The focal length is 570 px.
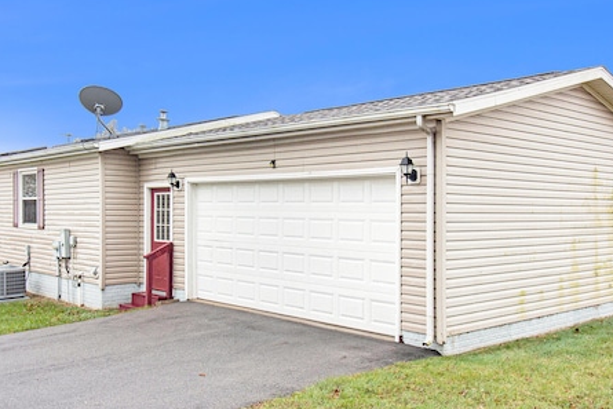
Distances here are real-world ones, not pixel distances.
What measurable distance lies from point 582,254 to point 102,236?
876 cm

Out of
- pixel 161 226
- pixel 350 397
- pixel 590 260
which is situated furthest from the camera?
pixel 161 226

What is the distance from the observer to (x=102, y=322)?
30.7 feet

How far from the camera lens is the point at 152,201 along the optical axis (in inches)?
452

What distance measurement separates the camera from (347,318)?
8.16 metres

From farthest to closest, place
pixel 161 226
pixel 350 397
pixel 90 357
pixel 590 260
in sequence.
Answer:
pixel 161 226 > pixel 590 260 > pixel 90 357 > pixel 350 397

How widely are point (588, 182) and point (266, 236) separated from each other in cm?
546

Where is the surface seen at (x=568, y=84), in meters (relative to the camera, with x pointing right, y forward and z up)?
(3.93, 8.60, 1.80)

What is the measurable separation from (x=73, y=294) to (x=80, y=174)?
8.49ft

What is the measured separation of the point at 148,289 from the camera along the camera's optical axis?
10.8 meters

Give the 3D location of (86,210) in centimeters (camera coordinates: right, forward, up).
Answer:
(-457, 1167, -11)

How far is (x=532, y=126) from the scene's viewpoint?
8.44 metres

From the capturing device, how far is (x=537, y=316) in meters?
8.44

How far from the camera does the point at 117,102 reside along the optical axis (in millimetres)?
14555

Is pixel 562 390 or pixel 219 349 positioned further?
pixel 219 349

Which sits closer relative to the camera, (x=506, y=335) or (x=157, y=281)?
(x=506, y=335)

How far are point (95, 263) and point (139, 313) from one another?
219 cm

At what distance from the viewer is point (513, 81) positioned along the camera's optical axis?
846 cm

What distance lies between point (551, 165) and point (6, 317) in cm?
1028

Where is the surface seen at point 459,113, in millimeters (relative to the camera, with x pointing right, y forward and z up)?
(1806, 6748, 1076)

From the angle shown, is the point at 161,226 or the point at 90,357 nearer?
the point at 90,357

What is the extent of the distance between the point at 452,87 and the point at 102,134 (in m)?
9.71

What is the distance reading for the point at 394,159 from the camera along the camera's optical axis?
744 cm
